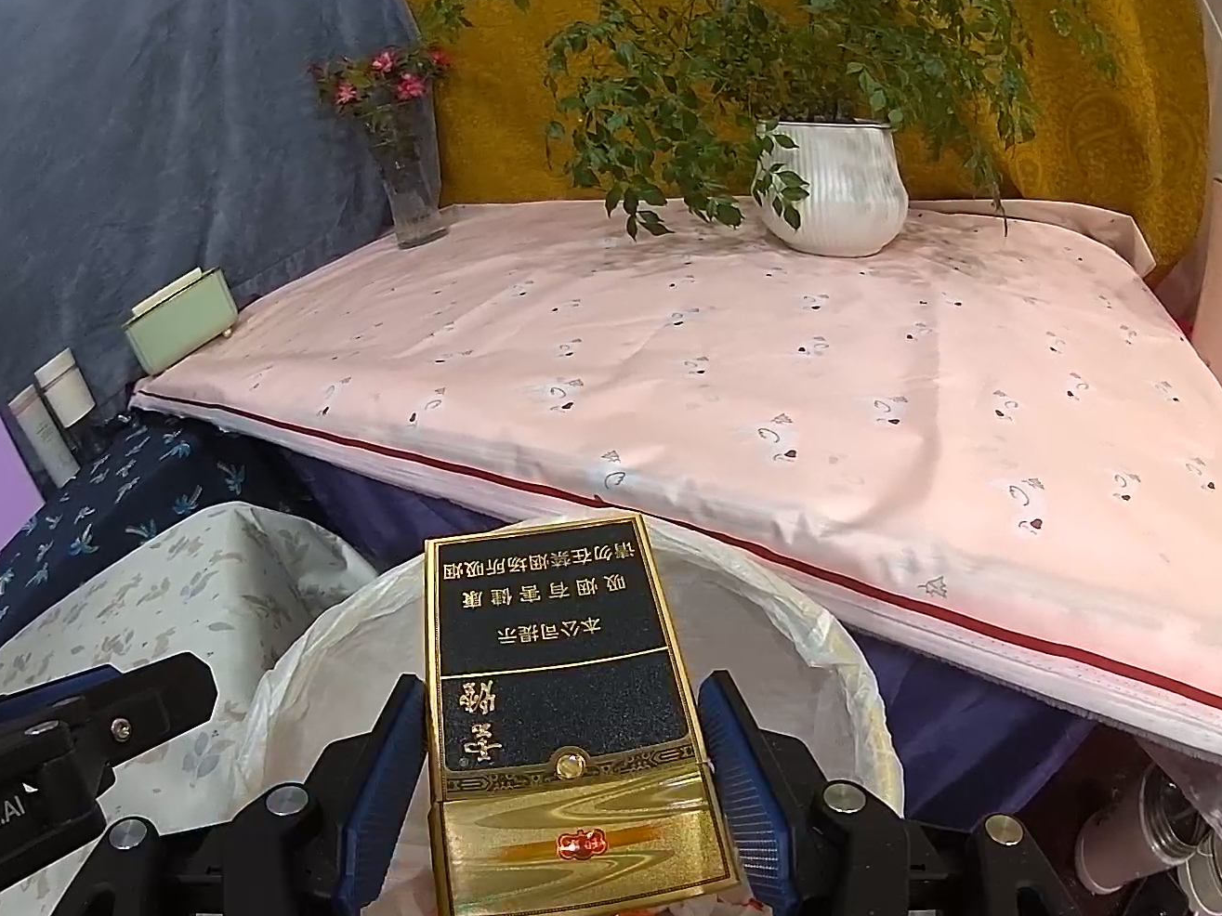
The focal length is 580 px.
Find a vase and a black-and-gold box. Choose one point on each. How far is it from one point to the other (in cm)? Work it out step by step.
Vase: at (852, 211), depth ≈ 40.7 cm
Black-and-gold box: at (573, 798), depth ≈ 10.0 cm
Offset across the image ≈ 43.1 cm
Depth offset = 40.7 - 10.0 = 30.7 cm
Total distance = √(offset across the image² + depth offset²) = √(43.1² + 30.7²) = 52.9 cm
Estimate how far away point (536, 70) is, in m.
0.69
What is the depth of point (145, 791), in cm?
21.1
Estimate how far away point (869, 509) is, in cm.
20.7
